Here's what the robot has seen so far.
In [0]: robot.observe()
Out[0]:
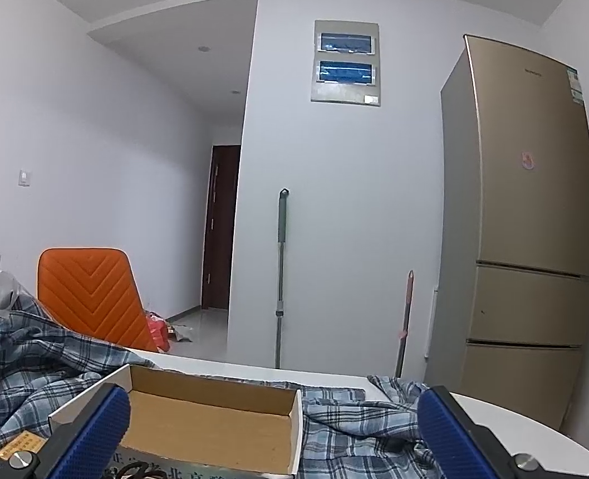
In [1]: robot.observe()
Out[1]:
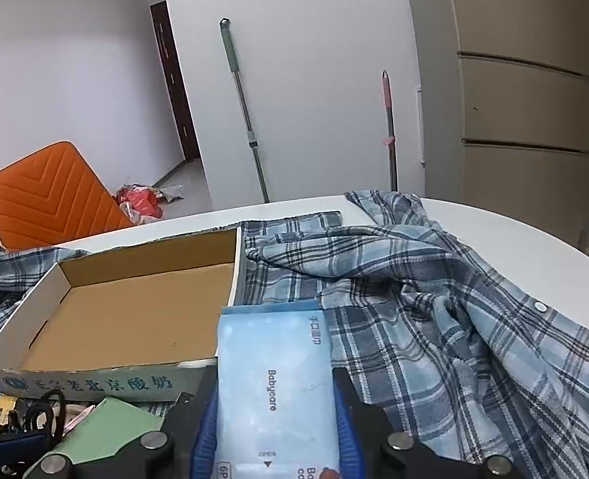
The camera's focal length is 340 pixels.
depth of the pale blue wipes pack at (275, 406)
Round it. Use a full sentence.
Looking through the camera, the pale blue wipes pack at (275, 406) is about 10 centimetres away.
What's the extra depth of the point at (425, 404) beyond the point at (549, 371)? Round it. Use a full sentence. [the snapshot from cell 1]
Depth-wise, the point at (425, 404) exceeds the point at (549, 371) by 4 centimetres.
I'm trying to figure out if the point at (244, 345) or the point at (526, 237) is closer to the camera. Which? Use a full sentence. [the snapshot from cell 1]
Checking the point at (244, 345) against the point at (526, 237), the one with less depth is the point at (244, 345).
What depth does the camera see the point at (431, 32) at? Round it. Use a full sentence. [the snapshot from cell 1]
Seen from the camera, the point at (431, 32) lies at a depth of 91 centimetres.
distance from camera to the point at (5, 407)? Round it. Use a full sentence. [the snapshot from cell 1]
The z-distance from the camera to the point at (5, 407) is 18 centimetres.
